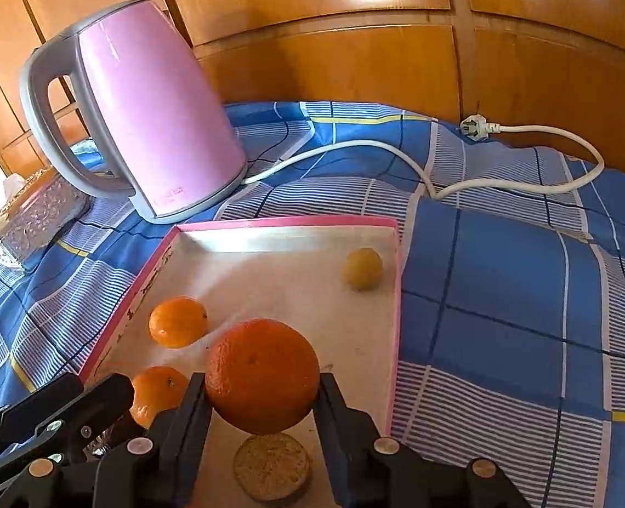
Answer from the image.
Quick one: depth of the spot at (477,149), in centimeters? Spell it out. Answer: Thirty-five centimetres
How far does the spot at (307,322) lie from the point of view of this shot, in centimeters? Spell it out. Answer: Twenty-one centimetres
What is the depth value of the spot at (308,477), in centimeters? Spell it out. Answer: Thirteen centimetres
